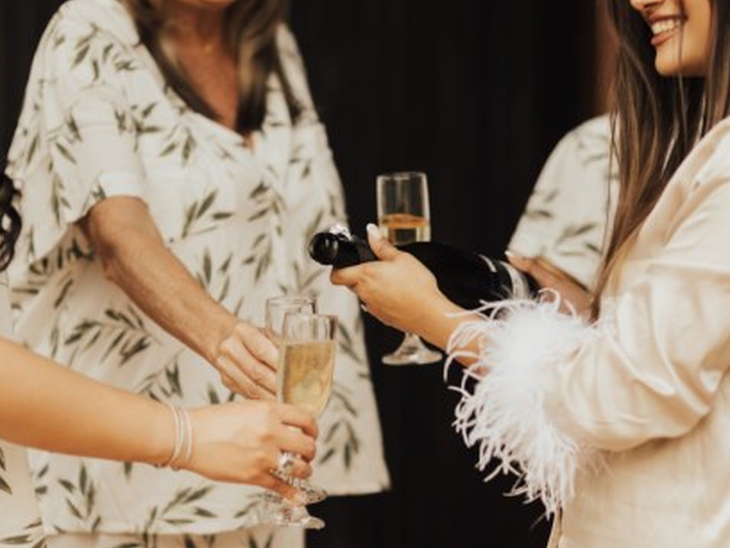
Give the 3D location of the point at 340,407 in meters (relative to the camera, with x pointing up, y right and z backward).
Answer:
(-0.26, -0.05, -3.27)

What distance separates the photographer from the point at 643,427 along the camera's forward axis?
81.3 inches

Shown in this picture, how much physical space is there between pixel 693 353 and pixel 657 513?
24 centimetres

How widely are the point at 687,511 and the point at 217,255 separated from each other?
122 cm

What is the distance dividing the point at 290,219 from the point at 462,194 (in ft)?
4.60

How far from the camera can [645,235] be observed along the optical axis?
2.22 meters

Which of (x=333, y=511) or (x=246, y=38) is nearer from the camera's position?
(x=246, y=38)

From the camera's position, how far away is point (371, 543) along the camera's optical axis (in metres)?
4.57

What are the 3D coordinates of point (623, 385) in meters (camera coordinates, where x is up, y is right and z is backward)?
(-0.14, 0.32, -2.06)

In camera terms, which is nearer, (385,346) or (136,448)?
(136,448)

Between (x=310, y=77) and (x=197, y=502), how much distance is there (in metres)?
1.68

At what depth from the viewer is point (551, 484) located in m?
2.18

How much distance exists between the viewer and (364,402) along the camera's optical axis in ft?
10.9

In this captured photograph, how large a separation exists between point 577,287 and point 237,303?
75 cm

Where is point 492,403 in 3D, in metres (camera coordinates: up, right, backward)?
(-0.17, 0.17, -2.21)

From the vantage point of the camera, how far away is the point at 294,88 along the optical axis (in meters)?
3.37

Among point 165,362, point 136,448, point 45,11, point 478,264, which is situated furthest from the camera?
point 45,11

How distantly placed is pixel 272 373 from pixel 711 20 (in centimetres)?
87

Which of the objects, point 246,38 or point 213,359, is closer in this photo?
point 213,359

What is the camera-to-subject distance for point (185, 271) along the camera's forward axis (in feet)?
9.35

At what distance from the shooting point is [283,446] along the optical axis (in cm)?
227

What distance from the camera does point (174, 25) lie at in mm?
3196

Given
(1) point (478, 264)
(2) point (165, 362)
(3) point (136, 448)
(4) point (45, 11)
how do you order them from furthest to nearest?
(4) point (45, 11) → (2) point (165, 362) → (1) point (478, 264) → (3) point (136, 448)
